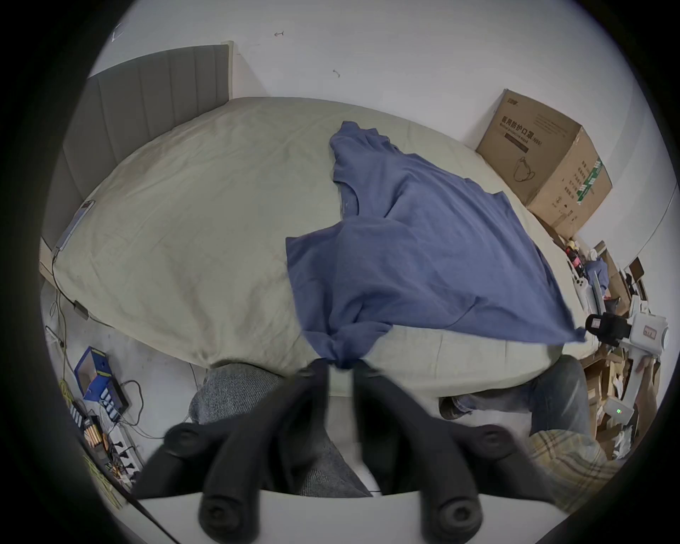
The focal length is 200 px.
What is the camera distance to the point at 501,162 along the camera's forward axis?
2.366ft

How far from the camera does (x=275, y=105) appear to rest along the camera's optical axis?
24.41 inches

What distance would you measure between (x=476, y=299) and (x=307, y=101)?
1.06m

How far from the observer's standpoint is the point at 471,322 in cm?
20.9

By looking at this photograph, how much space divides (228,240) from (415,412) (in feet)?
0.79

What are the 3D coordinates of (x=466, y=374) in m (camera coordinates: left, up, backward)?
(-0.143, -0.115, -0.179)

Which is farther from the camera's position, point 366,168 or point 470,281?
point 366,168

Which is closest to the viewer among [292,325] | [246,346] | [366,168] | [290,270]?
[246,346]

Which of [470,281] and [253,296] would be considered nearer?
[253,296]

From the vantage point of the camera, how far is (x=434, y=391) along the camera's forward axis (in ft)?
0.56

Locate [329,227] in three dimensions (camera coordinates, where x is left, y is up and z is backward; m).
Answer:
(0.013, 0.059, -0.254)

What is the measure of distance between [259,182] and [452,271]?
1.054 ft

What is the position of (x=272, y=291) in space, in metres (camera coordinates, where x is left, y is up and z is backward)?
(0.067, -0.018, -0.192)

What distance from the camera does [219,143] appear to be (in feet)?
1.17

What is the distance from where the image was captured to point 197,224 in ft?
0.72

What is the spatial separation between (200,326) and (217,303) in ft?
0.09

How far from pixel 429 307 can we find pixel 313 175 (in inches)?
11.03

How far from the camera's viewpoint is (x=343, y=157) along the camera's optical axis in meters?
0.35

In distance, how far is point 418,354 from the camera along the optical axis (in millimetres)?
186

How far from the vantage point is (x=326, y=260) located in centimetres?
21.5

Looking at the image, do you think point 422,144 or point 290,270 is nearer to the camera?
point 290,270

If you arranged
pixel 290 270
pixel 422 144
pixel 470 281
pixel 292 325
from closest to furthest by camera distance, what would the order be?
pixel 292 325
pixel 290 270
pixel 470 281
pixel 422 144

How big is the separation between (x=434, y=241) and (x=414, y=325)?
0.471ft
